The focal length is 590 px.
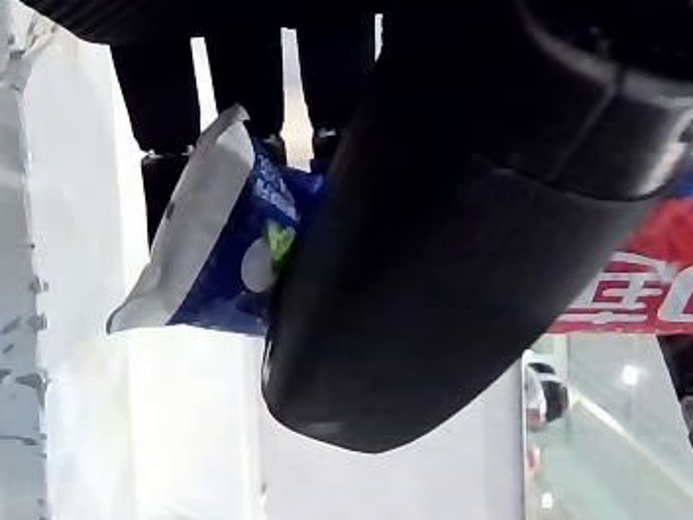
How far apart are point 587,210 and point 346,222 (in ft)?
0.071

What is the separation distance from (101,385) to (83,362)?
0.019 metres

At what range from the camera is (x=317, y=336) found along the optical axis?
0.068 metres

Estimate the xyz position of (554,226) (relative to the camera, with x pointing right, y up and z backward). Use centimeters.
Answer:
(1.8, 0.3, -5.2)

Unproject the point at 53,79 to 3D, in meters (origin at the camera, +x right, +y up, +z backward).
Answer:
(-0.095, 0.058, -0.185)

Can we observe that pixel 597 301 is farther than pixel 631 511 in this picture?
No

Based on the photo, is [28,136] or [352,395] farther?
[28,136]

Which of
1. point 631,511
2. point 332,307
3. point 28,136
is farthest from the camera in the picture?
point 631,511

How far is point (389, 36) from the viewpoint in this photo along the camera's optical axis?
0.053 metres

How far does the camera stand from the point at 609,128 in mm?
46

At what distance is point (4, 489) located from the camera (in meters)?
0.162

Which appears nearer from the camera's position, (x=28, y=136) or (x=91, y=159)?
(x=28, y=136)

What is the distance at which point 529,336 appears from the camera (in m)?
0.063

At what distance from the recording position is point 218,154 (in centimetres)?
8.8

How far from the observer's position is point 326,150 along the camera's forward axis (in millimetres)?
130

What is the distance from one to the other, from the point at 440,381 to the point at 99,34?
0.063 meters

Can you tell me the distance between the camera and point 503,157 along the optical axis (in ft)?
0.157

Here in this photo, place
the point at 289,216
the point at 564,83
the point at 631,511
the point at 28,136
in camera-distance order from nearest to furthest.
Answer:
1. the point at 564,83
2. the point at 289,216
3. the point at 28,136
4. the point at 631,511

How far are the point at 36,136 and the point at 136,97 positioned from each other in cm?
7.7

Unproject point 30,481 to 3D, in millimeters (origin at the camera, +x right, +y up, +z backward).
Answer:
(-89, -62, -163)

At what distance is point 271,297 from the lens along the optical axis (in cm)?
8.7

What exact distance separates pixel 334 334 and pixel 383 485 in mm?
631

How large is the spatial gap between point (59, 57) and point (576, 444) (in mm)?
636
